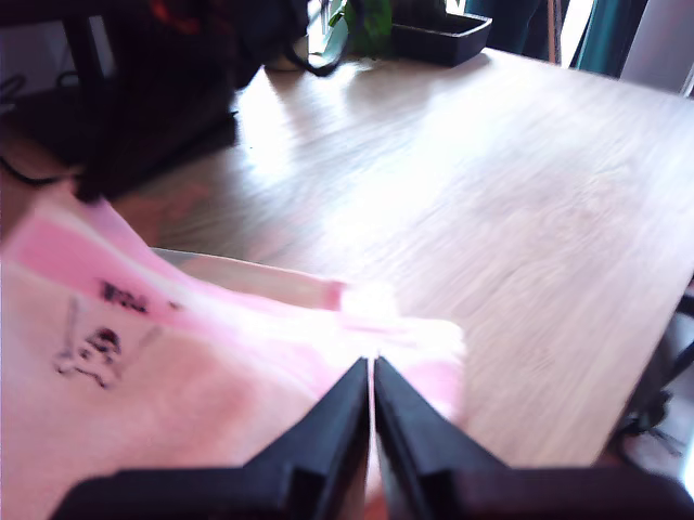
(1) The point at (304, 103): how much farther than the tea towel at (195, 369)? Use millimeters. Digits only.
Solution: 351
(2) Tell me which of the point at (407, 429) and the point at (277, 91) is more distant from the lens.
Solution: point at (277, 91)
(3) what depth is the point at (396, 399) at
Use millimeters. Digits only.
Solution: 105
(4) how far the point at (277, 91) from the tea towel at (195, 369)
Use millimeters. Digits only.
Solution: 464
(5) Could you estimate how much farther the point at (435, 101) is from the camera than the point at (232, 125)? Use millimeters. Digits only.
Solution: 338
